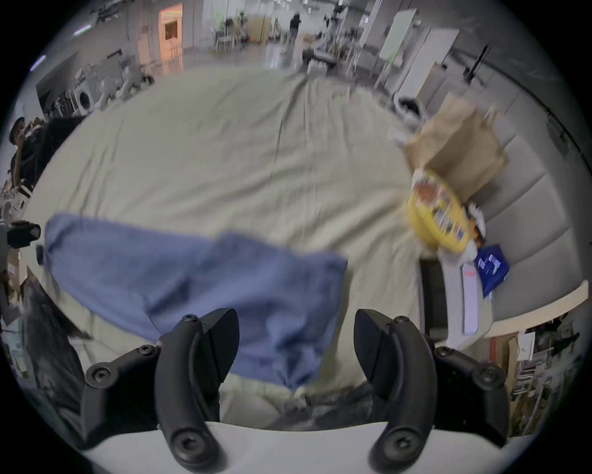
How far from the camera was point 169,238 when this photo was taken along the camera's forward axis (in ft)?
0.69

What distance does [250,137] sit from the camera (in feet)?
1.05

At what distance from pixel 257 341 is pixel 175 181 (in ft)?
0.92

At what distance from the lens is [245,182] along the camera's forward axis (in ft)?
0.89

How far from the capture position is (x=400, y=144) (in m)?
0.44

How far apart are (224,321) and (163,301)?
0.512 ft

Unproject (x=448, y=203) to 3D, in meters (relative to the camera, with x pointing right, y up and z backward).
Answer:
(0.346, 0.077, -0.294)

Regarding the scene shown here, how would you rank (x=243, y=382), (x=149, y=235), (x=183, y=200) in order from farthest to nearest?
(x=183, y=200) → (x=149, y=235) → (x=243, y=382)

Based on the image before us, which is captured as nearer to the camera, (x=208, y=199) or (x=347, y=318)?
(x=347, y=318)

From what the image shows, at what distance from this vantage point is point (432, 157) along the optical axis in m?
0.30

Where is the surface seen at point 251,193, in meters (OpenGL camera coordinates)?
(-0.070, 0.070, -0.267)

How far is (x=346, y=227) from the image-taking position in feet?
0.91

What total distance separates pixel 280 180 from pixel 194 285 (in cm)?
21.1

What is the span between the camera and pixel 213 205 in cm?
24.5

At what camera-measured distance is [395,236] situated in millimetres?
293

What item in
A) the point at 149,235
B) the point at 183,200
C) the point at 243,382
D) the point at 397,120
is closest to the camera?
the point at 243,382

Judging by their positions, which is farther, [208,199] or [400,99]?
[400,99]

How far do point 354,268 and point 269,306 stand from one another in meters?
0.14

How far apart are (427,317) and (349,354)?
0.17 metres

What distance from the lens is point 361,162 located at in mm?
356

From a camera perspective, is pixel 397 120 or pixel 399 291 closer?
pixel 399 291

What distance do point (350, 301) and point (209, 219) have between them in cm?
23.3

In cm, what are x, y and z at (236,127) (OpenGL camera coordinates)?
(-13.2, 24.4, -32.6)
